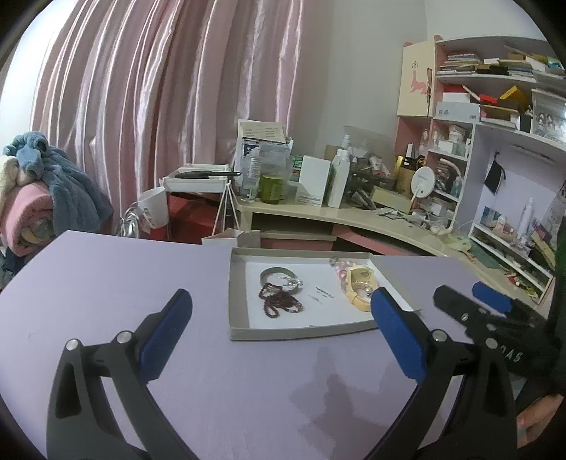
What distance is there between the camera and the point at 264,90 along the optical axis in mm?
896

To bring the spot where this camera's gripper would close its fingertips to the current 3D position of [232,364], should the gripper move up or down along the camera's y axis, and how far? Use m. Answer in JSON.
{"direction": "down", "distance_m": 0.112}

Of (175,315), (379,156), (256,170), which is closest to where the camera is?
(175,315)

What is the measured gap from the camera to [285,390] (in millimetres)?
181

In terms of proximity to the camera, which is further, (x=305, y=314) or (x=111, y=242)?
(x=111, y=242)

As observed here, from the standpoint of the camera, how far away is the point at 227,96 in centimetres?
86.8

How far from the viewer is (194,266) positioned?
0.35 meters

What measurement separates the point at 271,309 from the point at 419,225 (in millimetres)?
877

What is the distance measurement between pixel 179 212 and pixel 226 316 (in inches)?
20.79

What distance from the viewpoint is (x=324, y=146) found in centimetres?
108.8

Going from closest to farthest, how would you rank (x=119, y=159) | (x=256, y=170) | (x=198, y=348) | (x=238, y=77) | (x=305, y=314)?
(x=198, y=348) → (x=305, y=314) → (x=256, y=170) → (x=119, y=159) → (x=238, y=77)

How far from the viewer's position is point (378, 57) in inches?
35.51

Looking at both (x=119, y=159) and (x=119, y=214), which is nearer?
(x=119, y=159)

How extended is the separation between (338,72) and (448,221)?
3.124ft

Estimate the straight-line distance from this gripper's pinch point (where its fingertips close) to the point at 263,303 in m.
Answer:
0.19

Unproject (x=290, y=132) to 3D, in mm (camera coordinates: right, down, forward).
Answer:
(40, -462, 943)

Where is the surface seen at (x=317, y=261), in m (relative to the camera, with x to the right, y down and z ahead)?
(0.069, 0.060, 0.423)

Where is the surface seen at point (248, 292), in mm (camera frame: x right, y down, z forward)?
(-51, 93, 321)

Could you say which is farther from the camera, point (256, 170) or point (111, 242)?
point (256, 170)

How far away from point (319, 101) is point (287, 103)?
205 mm

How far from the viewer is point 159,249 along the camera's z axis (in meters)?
0.38

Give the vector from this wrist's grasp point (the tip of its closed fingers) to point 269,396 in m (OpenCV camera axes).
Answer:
(-0.013, 0.132, 0.041)

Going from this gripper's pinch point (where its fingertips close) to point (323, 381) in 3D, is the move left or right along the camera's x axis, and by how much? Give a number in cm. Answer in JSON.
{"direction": "right", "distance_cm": 4.6}

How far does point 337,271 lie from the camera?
1.314 ft

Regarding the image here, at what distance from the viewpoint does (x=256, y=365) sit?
0.679 ft

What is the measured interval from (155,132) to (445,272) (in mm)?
1211

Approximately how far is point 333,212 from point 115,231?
2.929 ft
